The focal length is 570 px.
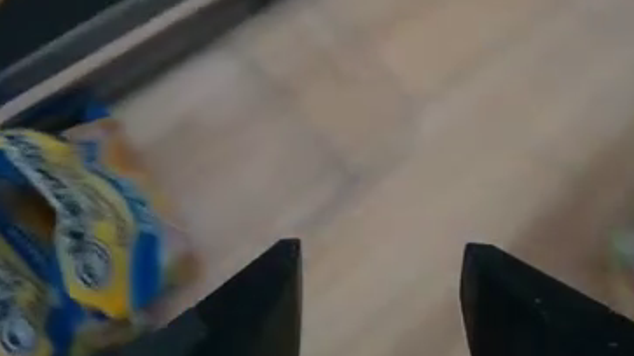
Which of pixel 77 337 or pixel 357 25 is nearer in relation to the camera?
pixel 77 337

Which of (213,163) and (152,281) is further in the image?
(213,163)

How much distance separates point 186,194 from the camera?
360 mm

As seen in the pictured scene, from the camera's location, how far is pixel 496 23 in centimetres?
43.6

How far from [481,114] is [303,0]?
15.5 cm

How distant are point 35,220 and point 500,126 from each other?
0.305m

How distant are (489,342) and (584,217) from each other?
1.128 feet

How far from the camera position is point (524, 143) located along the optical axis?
1.330 feet

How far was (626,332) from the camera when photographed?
0.068 meters

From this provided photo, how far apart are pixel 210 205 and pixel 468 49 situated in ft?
0.738

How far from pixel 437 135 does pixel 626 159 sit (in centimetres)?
14.7

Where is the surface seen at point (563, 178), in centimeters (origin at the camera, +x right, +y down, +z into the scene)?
(17.8, 0.1, 40.0)

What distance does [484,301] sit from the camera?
0.301 ft

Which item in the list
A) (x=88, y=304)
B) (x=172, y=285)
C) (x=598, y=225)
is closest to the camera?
(x=88, y=304)

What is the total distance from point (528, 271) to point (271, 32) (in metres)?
0.345

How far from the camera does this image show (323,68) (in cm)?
40.2

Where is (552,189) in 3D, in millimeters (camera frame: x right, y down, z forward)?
(169, 8, 397)

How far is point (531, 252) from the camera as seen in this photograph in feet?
1.246

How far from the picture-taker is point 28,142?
0.977 feet

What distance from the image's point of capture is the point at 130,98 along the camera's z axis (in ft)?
1.232

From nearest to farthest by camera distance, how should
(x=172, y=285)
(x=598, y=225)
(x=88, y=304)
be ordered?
(x=88, y=304), (x=172, y=285), (x=598, y=225)

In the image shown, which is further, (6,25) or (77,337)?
(6,25)

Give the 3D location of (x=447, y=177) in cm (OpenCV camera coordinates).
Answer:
(9.1, -0.1, 38.9)
